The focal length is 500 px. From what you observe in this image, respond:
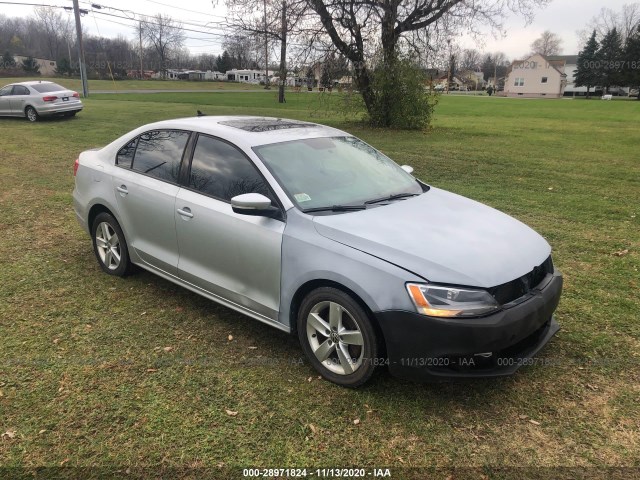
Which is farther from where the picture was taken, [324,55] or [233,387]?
[324,55]

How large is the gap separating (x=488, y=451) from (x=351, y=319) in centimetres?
106

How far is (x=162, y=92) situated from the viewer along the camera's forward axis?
159 feet

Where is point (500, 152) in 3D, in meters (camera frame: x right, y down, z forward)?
(4.99, -2.42, 13.93)

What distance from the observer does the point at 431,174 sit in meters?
10.8

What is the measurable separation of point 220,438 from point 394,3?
18.2 m

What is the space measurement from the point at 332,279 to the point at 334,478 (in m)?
1.13

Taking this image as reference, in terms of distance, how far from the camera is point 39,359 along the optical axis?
3.65 m

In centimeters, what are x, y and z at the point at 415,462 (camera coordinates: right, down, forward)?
(51, 119, 270)

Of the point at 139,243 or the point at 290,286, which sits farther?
the point at 139,243

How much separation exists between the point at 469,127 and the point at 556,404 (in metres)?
20.4

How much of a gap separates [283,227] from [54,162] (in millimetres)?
10531

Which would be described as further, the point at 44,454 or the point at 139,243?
the point at 139,243

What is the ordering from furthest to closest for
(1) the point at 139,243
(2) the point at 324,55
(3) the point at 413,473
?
(2) the point at 324,55 > (1) the point at 139,243 > (3) the point at 413,473

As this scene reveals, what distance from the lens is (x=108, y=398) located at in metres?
3.22

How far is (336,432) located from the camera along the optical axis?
2.93 meters

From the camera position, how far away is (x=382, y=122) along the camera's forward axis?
66.6 feet

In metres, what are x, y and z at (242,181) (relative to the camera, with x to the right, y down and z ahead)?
(-0.59, -0.44, 3.81)

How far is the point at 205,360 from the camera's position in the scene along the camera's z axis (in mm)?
3662

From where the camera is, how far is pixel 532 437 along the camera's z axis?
9.45ft

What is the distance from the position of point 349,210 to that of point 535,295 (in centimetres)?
133

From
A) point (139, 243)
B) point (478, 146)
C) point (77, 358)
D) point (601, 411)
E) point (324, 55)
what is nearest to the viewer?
point (601, 411)

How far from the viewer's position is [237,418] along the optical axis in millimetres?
3039
